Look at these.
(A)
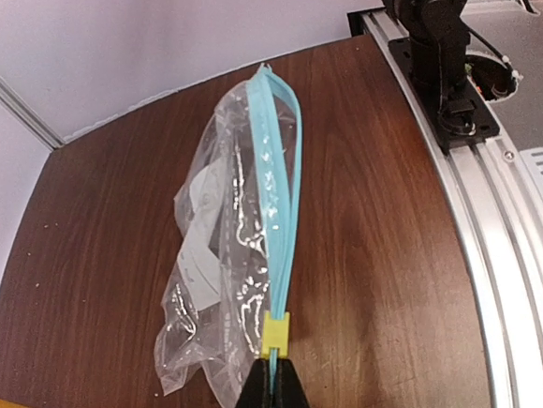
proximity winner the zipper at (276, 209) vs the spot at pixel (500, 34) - the zipper at (276, 209)
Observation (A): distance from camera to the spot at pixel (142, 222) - 14.0 inches
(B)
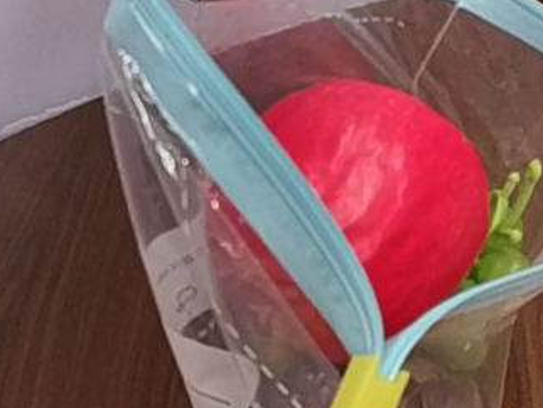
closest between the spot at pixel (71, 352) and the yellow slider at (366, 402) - the yellow slider at (366, 402)
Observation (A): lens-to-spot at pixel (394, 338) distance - 8.0 inches
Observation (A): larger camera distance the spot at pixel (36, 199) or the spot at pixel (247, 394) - the spot at pixel (36, 199)
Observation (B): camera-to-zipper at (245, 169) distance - 3.5 inches
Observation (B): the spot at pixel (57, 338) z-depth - 14.1 inches
